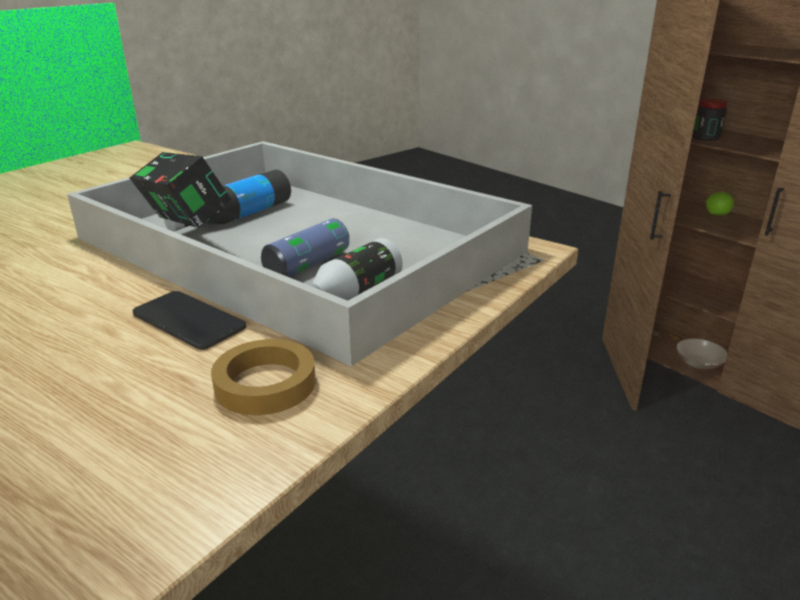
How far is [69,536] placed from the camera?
0.53 metres

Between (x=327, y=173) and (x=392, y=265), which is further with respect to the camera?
(x=327, y=173)

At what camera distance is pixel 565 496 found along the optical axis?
1838 mm

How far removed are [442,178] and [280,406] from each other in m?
3.83

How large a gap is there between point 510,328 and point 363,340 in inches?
77.33

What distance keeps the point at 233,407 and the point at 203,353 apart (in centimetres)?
12.6

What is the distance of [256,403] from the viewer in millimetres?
657

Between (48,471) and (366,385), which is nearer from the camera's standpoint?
(48,471)

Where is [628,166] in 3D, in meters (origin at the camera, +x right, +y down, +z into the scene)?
(1.298, -0.758, 3.754)

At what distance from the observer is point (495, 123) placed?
14.425 ft

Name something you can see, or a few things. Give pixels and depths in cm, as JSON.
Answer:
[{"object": "can", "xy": [306, 247], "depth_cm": 92.4}]

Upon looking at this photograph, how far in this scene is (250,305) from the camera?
2.701ft

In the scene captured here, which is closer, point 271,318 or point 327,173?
point 271,318

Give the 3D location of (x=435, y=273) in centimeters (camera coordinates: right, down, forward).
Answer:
(4.4, -3.3, 82.2)

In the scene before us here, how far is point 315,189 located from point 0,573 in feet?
2.85

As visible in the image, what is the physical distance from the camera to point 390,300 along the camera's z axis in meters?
0.76

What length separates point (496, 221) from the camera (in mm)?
922

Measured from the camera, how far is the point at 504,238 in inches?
37.02
